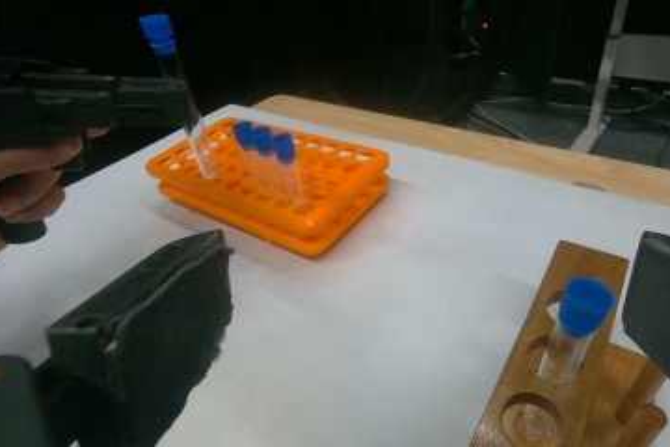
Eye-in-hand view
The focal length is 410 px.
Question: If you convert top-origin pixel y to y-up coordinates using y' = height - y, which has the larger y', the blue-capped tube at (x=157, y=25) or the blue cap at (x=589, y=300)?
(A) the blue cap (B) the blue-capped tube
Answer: (B) the blue-capped tube

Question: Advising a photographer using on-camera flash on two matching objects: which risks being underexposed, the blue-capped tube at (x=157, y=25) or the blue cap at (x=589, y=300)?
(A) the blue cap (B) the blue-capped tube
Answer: (B) the blue-capped tube

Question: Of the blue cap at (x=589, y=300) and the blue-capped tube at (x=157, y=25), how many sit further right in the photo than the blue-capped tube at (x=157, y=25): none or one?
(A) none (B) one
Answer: (B) one

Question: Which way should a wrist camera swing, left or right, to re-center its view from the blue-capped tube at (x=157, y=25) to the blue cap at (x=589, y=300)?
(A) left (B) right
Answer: (B) right

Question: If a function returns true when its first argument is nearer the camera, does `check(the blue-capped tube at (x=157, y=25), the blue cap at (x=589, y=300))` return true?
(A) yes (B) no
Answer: (B) no

